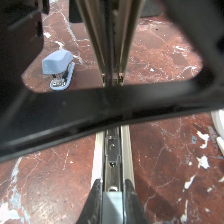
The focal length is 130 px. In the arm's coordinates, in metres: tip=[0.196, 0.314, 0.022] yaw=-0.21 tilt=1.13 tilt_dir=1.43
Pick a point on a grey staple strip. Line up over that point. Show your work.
Grey staple strip: pixel (112, 205)
Going straight down, the gripper lands at: (109, 185)
Gap right in the picture ≈ 0.003 m
Gap up in the picture ≈ -0.012 m
Picture right, in the arm's axes = (cos(yaw), sin(yaw)) = (cos(-0.21), sin(-0.21)) = (0.978, -0.208)
Picture up, in the arm's axes = (-sin(yaw), cos(yaw)) = (0.208, 0.978)
Move = gap right × picture right + gap up × picture up = 0.003 × (0.978, -0.208) + (-0.012) × (0.208, 0.978) = (0.000, -0.012) m
Target = tip + move = (0.196, 0.314) + (0.000, -0.012) = (0.196, 0.302) m
Length of the move = √(0.000² + (-0.012)²) = 0.012 m
Already lined up (within 0.02 m)? 0.012 < 0.02, so yes
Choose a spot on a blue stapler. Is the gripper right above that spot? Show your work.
Blue stapler: pixel (58, 69)
Going straight down, the gripper lands at: (109, 185)
Gap right in the picture ≈ -0.065 m
Gap up in the picture ≈ 0.124 m
Picture right, in the arm's axes = (cos(yaw), sin(yaw)) = (cos(-0.21), sin(-0.21)) = (0.978, -0.208)
Picture up, in the arm's axes = (-sin(yaw), cos(yaw)) = (0.208, 0.978)
Move = gap right × picture right + gap up × picture up = -0.065 × (0.978, -0.208) + 0.124 × (0.208, 0.978) = (-0.038, 0.135) m
Target = tip + move = (0.196, 0.314) + (-0.038, 0.135) = (0.158, 0.449) m
Length of the move = √((-0.038)² + 0.135²) = 0.140 m
Lined up (within 0.02 m)? 0.140 ≥ 0.02, so no
